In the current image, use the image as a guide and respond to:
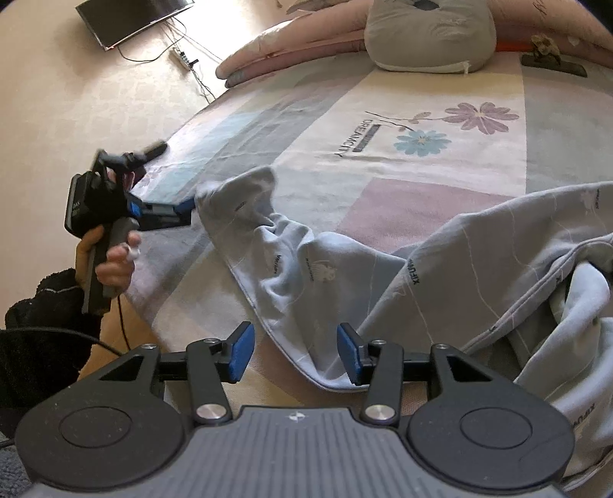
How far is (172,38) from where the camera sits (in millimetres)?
1290

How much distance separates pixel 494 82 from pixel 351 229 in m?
0.40

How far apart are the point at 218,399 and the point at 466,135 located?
36.7 centimetres

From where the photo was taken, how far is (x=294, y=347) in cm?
18.4

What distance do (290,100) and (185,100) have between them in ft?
4.46

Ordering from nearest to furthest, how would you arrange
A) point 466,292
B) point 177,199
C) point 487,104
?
point 466,292 < point 487,104 < point 177,199

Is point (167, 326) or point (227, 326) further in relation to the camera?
point (167, 326)

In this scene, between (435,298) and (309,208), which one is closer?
(435,298)

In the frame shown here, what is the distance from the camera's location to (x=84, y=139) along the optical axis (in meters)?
1.14

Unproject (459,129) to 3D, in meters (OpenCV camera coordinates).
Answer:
(0.204, -0.171, 0.295)

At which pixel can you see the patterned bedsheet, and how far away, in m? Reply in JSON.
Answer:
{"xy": [420, 198], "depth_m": 0.254}

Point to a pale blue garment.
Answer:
(307, 260)

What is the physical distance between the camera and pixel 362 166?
322 mm

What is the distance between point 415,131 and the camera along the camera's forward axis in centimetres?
32.6

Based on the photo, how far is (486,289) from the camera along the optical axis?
0.12m

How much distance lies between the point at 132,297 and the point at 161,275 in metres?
0.07

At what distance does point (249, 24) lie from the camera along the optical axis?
5.383ft

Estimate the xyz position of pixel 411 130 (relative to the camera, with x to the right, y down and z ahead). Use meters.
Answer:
(0.149, -0.177, 0.333)

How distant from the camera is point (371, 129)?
1.216ft
